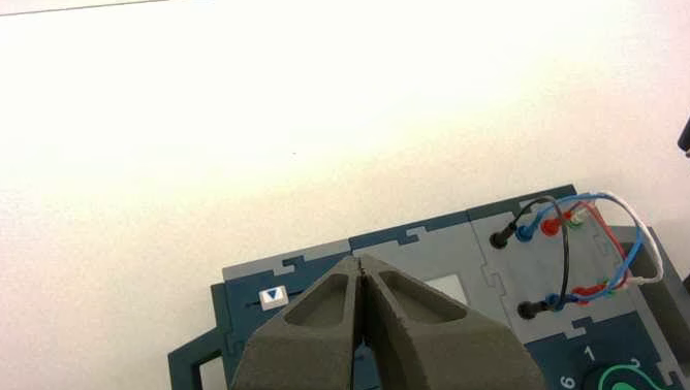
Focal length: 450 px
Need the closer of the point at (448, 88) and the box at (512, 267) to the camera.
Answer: the box at (512, 267)
